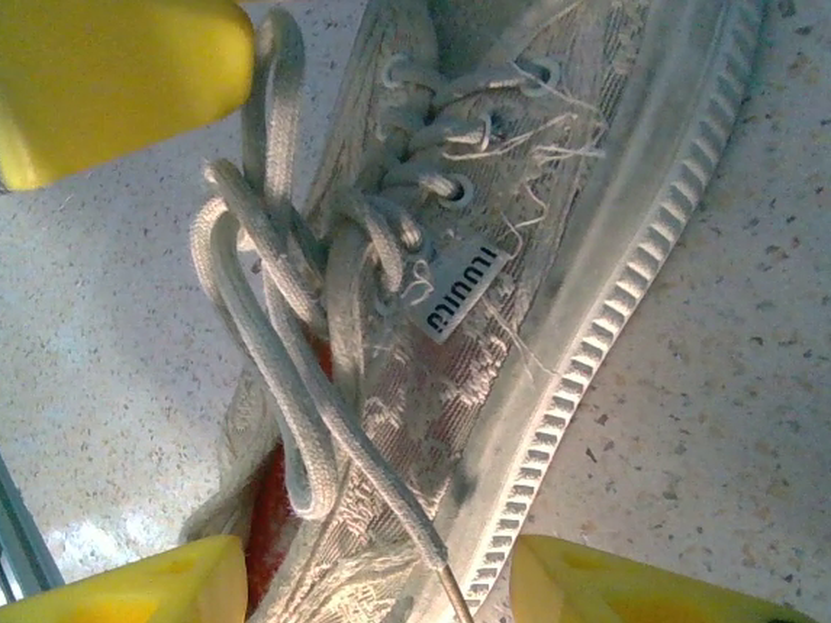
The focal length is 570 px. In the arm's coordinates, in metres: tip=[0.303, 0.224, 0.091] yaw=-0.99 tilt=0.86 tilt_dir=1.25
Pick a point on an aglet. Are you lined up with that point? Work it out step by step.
Aglet: at (453, 591)
Spot straight below the gripper: (547, 519)
Error right in the picture ~ -0.012 m
Error up in the picture ~ -0.015 m
Picture right, in the arm's axes = (cos(yaw), sin(yaw)) = (cos(-0.99), sin(-0.99)) = (0.549, -0.836)
Picture up, in the arm's axes = (-sin(yaw), cos(yaw)) = (0.836, 0.549)
Move = error right * picture right + error up * picture up = -0.012 * (0.549, -0.836) + (-0.015) * (0.836, 0.549) = (-0.019, 0.002) m
Goal = tip + move = (0.303, 0.224) + (-0.019, 0.002) = (0.284, 0.226) m
Length of the move = sqrt((-0.019)**2 + 0.002**2) = 0.019 m
Lined up (within 0.02 m)? 0.019 < 0.02, so yes
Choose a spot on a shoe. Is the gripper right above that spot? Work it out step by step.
Shoe: at (485, 362)
Spot straight below the gripper: (547, 519)
Error right in the picture ~ 0.005 m, ignoring height (the point only appears left of the landing spot because of the viewpoint)
Error up in the picture ~ 0.037 m
Picture right, in the arm's axes = (cos(yaw), sin(yaw)) = (cos(-0.99), sin(-0.99)) = (0.549, -0.836)
Picture up, in the arm's axes = (-sin(yaw), cos(yaw)) = (0.836, 0.549)
Move = error right * picture right + error up * picture up = 0.005 * (0.549, -0.836) + 0.037 * (0.836, 0.549) = (0.034, 0.016) m
Goal = tip + move = (0.303, 0.224) + (0.034, 0.016) = (0.337, 0.240) m
Length of the move = sqrt(0.034**2 + 0.016**2) = 0.038 m
Lined up (within 0.02 m)? 0.038 >= 0.02, so no
